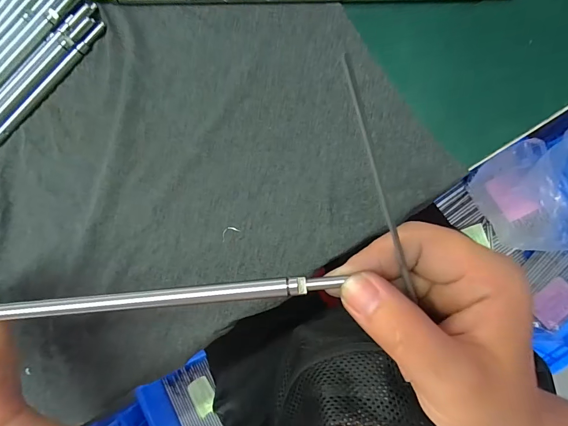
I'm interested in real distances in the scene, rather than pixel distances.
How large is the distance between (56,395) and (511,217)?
0.768 m

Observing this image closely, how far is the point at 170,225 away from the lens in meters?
0.224

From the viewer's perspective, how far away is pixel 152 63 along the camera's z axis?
233 millimetres

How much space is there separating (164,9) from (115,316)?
0.707ft

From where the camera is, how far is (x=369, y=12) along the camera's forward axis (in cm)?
21.1

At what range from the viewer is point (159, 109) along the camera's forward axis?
0.232 m

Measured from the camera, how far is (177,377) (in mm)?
917

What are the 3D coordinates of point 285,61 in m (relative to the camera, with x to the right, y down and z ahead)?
(0.001, -0.099, 0.220)

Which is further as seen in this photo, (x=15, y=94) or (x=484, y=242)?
(x=484, y=242)

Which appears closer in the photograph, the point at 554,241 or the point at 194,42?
the point at 194,42

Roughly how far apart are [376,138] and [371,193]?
0.034 metres

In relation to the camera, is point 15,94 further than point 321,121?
Yes

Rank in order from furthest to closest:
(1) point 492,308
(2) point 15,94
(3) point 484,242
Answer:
(3) point 484,242, (2) point 15,94, (1) point 492,308

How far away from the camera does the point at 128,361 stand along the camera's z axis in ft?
0.716

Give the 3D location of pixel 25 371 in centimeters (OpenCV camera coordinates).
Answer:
(-17.8, 10.9, 22.9)

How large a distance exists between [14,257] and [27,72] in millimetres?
134

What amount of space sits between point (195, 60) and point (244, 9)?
0.154 ft

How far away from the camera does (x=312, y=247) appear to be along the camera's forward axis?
20.7 centimetres

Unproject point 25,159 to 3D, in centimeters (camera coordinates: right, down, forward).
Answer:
(-19.1, -4.0, 24.4)

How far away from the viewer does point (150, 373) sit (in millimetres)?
217

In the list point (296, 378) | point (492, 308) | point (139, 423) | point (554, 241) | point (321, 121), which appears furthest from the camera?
point (139, 423)

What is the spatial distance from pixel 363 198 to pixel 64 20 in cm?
24.3

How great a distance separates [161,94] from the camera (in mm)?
232
